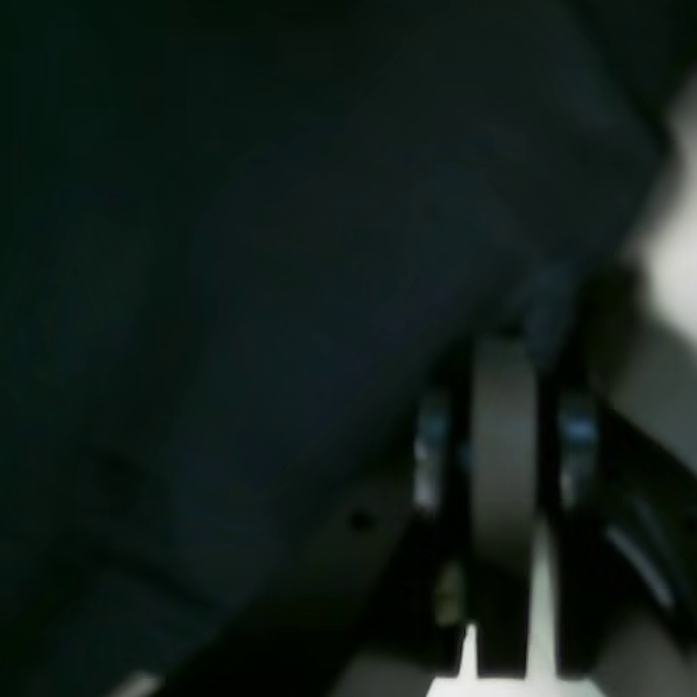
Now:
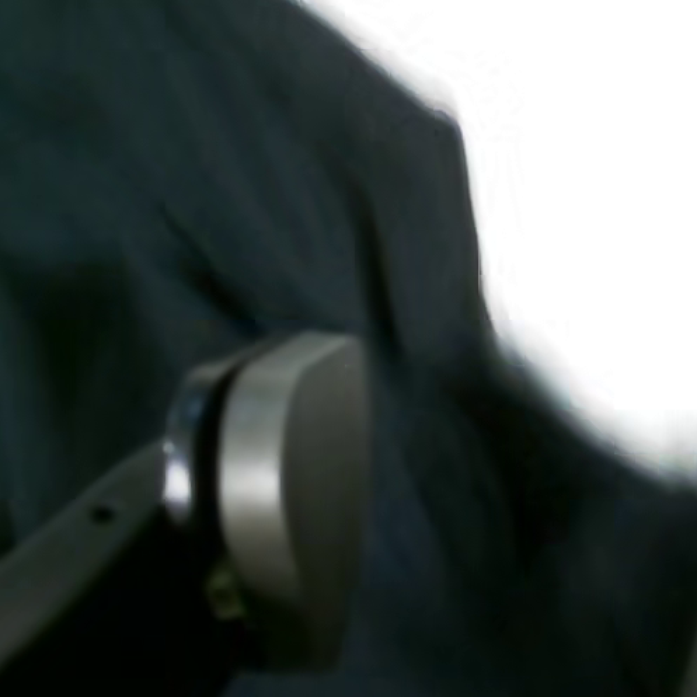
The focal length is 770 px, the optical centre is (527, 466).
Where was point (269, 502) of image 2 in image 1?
moved
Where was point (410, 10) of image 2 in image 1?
out of view
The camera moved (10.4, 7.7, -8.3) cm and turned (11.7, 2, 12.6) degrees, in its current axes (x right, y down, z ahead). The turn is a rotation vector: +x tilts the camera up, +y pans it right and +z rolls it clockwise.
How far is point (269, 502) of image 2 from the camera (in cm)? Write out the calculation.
Same point in image 1: it moved, so can't triangulate
Depth ≈ 7.9 cm
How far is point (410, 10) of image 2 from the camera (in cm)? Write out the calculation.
Same point in image 1: out of view, so can't triangulate
Depth ≈ 17.3 cm
